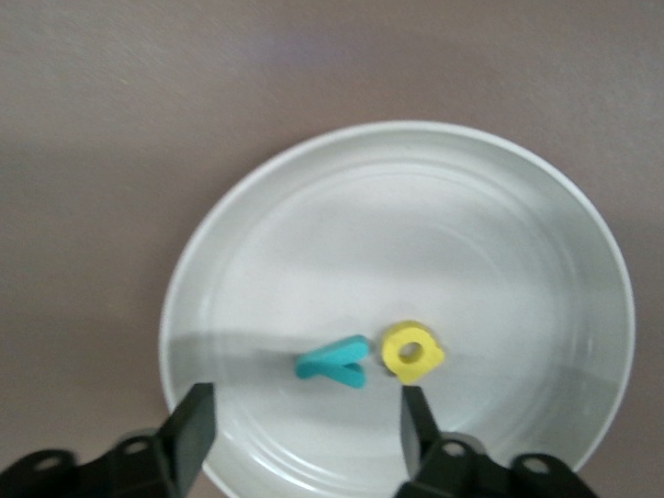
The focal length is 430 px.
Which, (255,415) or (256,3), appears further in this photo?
(255,415)

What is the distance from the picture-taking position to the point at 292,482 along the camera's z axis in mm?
207

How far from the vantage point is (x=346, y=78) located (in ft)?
0.571

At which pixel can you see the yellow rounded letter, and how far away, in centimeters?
(411,352), 19.7 centimeters

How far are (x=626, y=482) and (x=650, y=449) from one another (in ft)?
0.074

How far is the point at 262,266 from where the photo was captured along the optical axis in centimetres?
18.4

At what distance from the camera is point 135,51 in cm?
17.0

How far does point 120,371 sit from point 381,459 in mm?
136

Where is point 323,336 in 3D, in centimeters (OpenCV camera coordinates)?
(-0.4, 4.0, 19.6)

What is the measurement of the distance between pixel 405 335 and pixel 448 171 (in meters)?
0.075

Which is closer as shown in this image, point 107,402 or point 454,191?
point 454,191

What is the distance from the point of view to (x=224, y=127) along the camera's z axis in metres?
0.178

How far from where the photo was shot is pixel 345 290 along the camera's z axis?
0.191 m

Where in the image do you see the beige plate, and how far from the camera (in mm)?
(511, 237), 183 mm

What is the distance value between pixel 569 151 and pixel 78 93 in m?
0.208

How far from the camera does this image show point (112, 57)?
17.1 cm

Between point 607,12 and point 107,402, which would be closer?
point 607,12

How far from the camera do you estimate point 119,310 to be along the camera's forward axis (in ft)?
0.644

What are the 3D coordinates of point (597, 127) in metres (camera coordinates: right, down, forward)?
(0.115, -0.052, 0.180)
